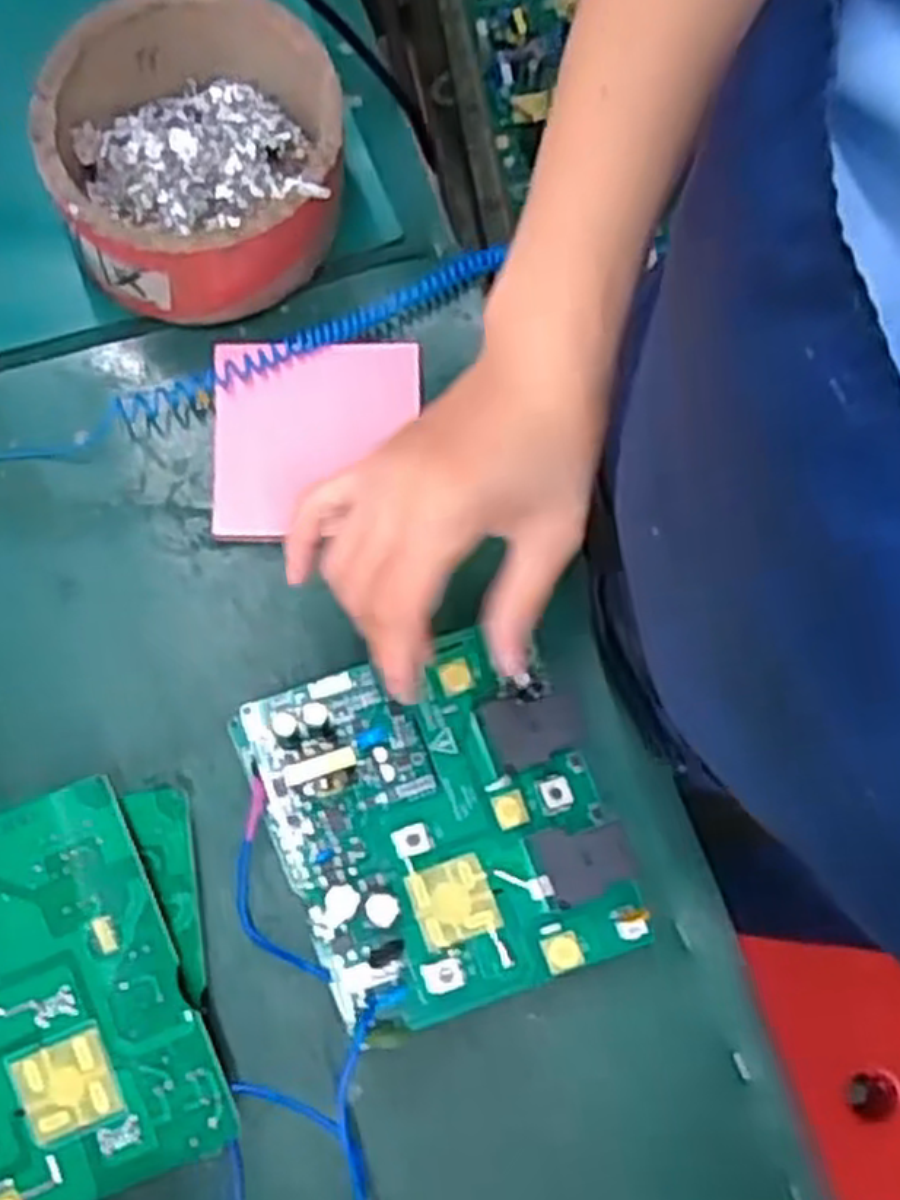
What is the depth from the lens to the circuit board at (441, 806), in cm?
38.0
